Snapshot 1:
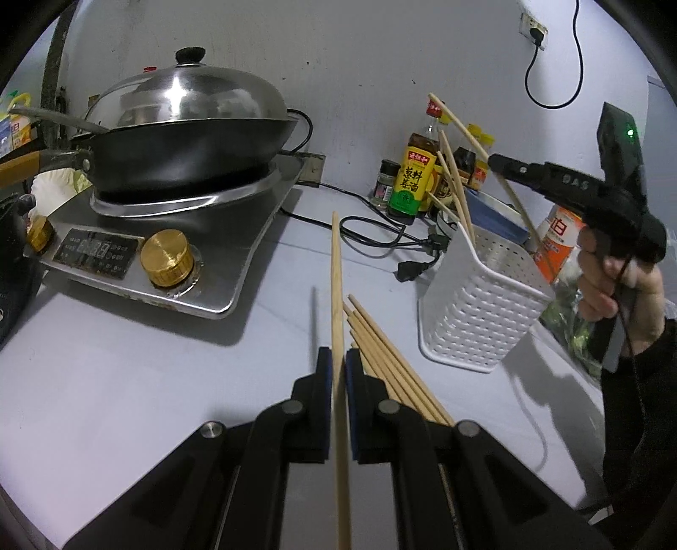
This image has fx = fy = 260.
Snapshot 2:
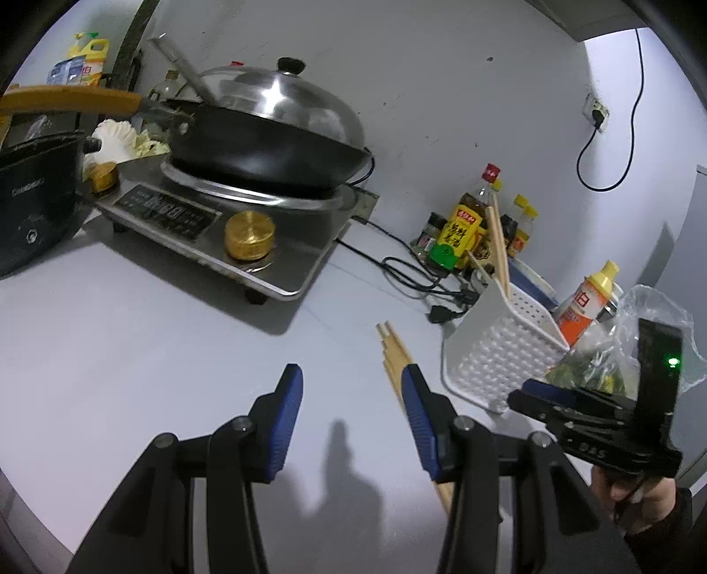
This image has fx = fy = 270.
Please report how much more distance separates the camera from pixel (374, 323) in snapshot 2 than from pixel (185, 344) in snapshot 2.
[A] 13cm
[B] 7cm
A
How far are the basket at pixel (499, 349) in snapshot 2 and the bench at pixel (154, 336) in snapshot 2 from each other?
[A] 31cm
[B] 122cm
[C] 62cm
A
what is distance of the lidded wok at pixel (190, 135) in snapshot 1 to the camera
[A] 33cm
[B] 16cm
B
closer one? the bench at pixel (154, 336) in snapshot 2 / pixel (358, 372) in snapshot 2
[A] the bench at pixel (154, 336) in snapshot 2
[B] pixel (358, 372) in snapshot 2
A
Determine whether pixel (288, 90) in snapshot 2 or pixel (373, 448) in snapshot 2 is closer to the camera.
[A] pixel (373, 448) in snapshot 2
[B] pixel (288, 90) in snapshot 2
A
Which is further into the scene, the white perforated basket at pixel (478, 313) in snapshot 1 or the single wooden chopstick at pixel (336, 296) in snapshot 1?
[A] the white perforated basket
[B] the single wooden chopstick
A
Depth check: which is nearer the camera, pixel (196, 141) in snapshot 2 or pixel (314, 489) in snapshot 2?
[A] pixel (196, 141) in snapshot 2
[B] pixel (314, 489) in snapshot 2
B
